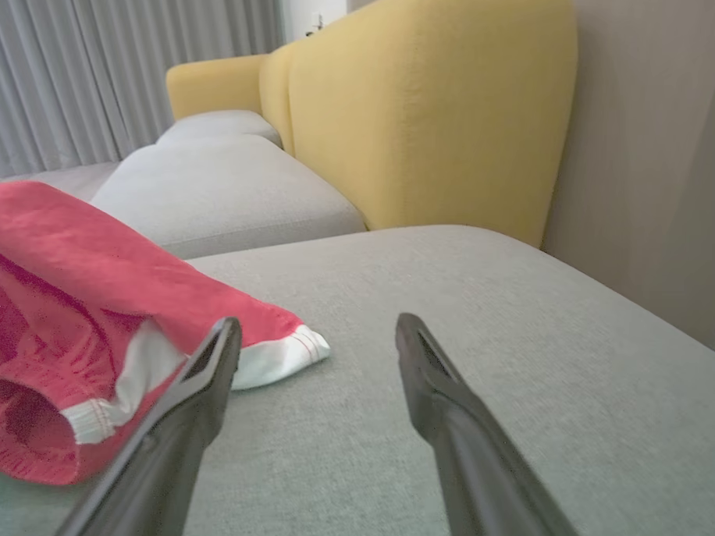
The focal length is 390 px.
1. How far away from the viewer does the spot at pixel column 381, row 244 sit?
Roughly 18.7 inches from the viewpoint.
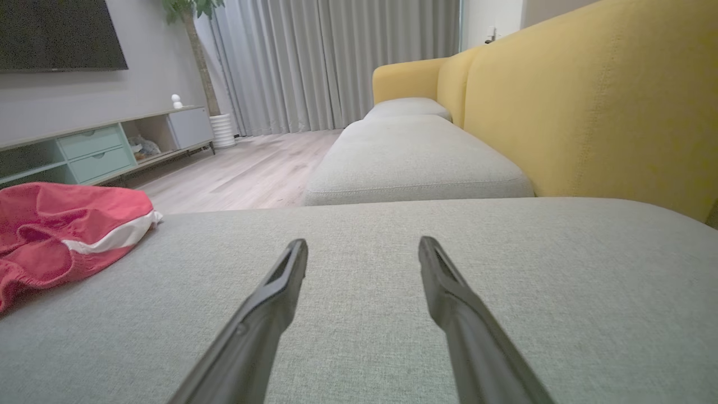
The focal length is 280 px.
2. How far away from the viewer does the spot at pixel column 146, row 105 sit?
Roughly 100.0 inches from the viewpoint.
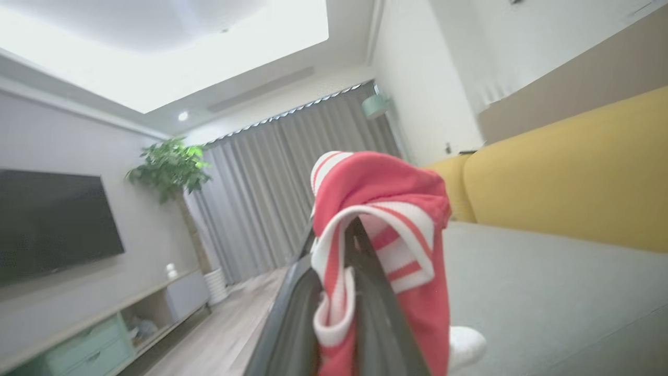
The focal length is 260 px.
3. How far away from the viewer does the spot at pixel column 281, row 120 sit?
Roughly 143.7 inches from the viewpoint.
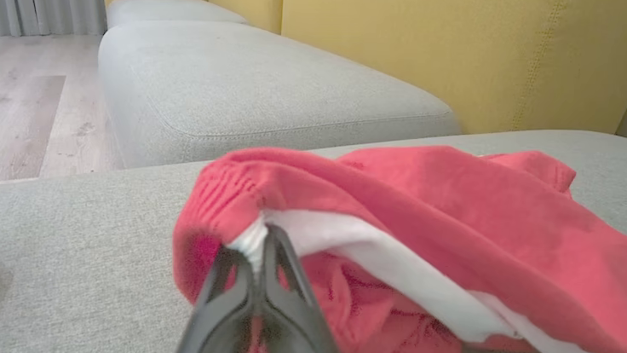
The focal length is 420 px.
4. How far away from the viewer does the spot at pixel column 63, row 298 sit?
Roughly 8.1 inches from the viewpoint.
